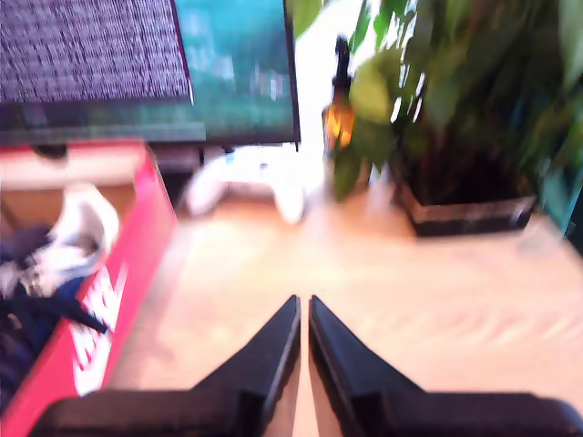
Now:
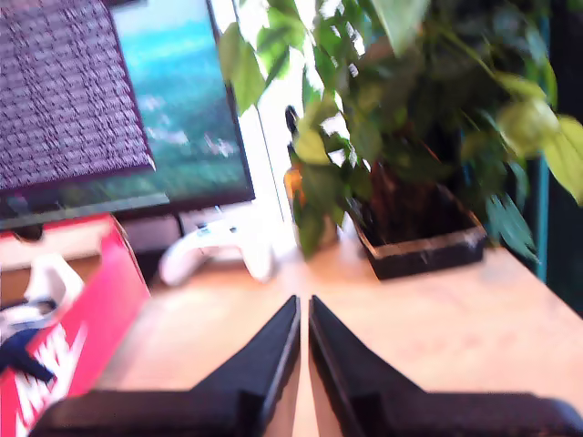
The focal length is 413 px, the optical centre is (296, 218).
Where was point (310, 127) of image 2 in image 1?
[372, 78]
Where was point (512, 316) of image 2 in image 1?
[546, 297]
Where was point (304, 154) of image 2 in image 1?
[362, 107]
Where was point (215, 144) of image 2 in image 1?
[264, 84]
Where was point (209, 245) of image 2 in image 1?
[239, 180]
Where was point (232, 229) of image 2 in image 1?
[263, 165]
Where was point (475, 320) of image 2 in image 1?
[510, 296]
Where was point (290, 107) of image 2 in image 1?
[342, 37]
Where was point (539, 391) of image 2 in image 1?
[567, 381]
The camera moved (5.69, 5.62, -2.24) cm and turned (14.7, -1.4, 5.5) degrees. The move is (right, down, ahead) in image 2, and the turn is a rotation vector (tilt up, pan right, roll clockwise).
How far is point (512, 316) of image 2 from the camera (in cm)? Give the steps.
In image 1: (546, 297)
Lens distortion: small
With the camera's turn undone = (546, 297) rotated by (-14.7, 1.4, -5.5) degrees = (593, 389)
Parallax in x = 593 - 512 = 81 px
Pixels from centre = 593 - 296 = 297 px
Depth = (focal length * move right - pixels from centre * move ahead) / parallax = (413 * 5.69 - 297 * (-2.24)) / 81 = (2349.97 - (-665.28)) / 81 = 3015.25 / 81 = 37.2 cm
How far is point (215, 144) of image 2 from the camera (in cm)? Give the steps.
In image 1: (264, 84)
Lens distortion: small
With the camera's turn undone = (264, 84) rotated by (-14.7, 1.4, -5.5) degrees = (268, 197)
Parallax in x = 268 - 215 = 53 px
Pixels from centre = 268 - 296 = -28 px
Depth = (focal length * move right - pixels from centre * move ahead) / parallax = (413 * 5.69 - (-28) * (-2.24)) / 53 = (2349.97 - 62.72) / 53 = 2287.25 / 53 = 43.2 cm
